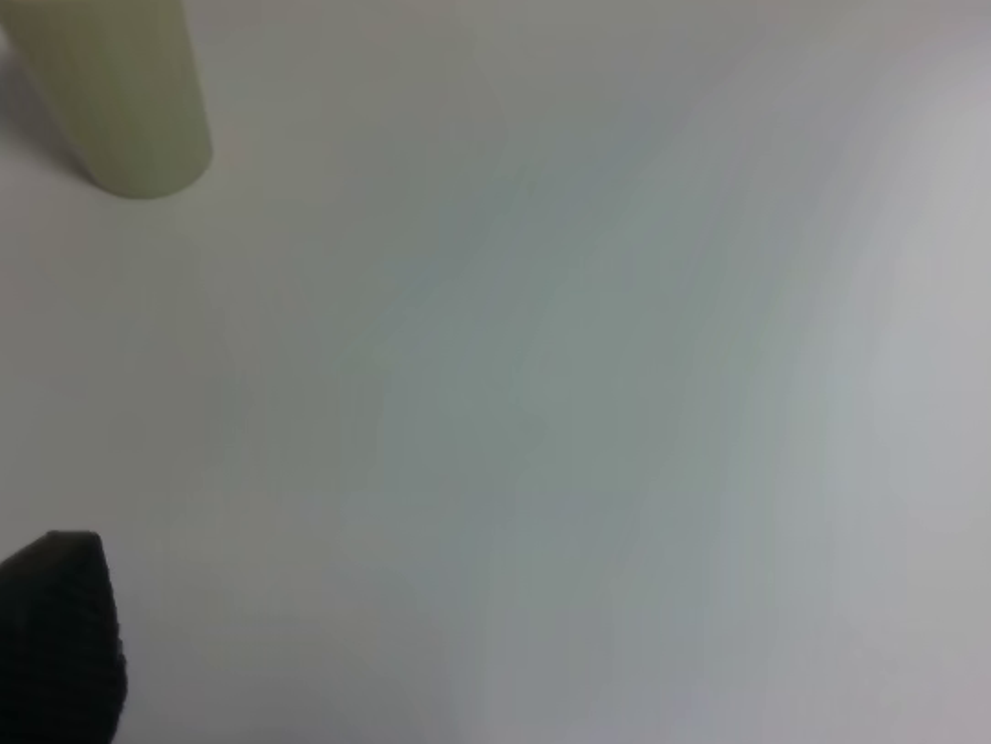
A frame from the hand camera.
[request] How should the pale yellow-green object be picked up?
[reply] Move the gripper until the whole object is in view, then grip it gently by its sides.
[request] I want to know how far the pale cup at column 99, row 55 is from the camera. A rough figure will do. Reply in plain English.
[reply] 40 cm from the camera.
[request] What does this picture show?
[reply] A pale yellow-green object like a cup is at the top left of a plain, light grey surface, with part of a dark gripper finger at the bottom left.
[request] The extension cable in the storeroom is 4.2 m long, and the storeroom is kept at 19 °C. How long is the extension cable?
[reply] The extension cable is 4.2 m long.
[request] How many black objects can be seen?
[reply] There is one black object, at the bottom left.
